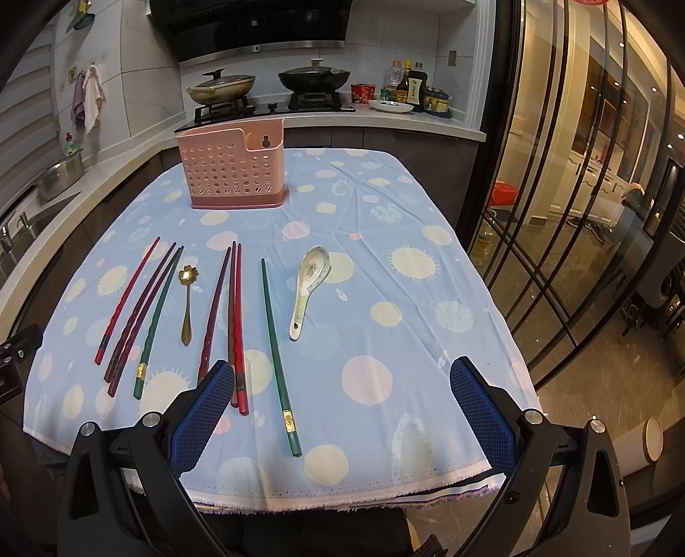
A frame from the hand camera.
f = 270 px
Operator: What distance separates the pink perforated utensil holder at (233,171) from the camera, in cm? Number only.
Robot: 39.1
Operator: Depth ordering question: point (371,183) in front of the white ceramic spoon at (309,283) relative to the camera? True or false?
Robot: False
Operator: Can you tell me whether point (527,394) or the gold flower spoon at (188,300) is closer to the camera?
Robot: point (527,394)
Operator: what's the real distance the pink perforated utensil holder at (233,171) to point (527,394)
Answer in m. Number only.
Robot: 0.509
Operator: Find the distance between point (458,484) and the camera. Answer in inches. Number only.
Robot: 6.1
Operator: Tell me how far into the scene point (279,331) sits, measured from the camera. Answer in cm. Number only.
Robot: 25.9
